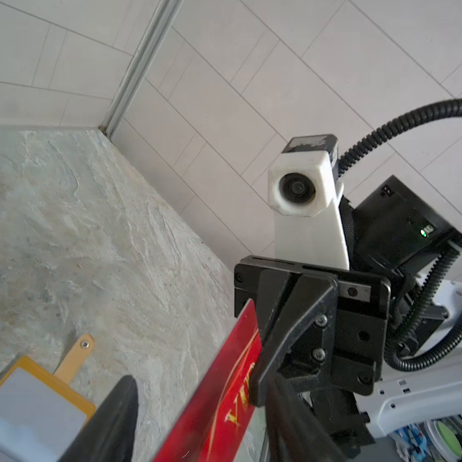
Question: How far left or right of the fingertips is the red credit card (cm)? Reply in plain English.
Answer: From here, 0.4 cm to the right.

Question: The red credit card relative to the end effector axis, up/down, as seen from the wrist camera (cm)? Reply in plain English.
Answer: Should be 1.6 cm down.

